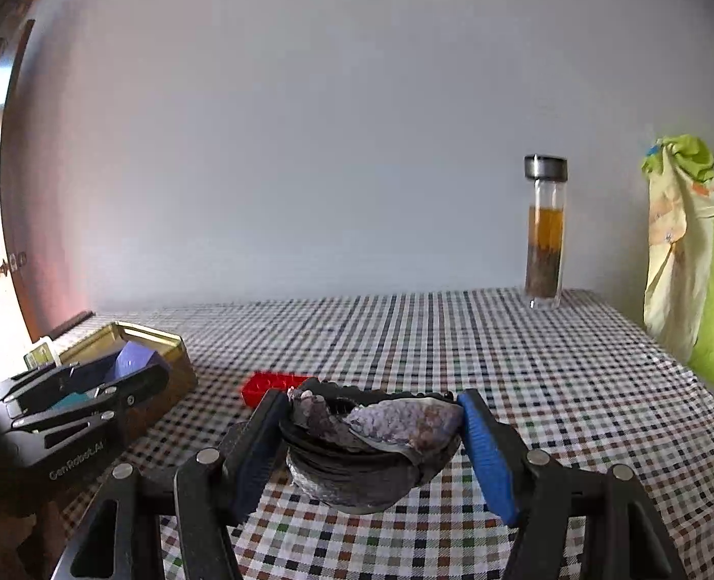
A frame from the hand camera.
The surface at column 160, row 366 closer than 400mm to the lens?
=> yep
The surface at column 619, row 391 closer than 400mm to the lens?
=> yep
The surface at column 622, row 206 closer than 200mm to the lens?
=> nope
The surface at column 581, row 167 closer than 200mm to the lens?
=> nope
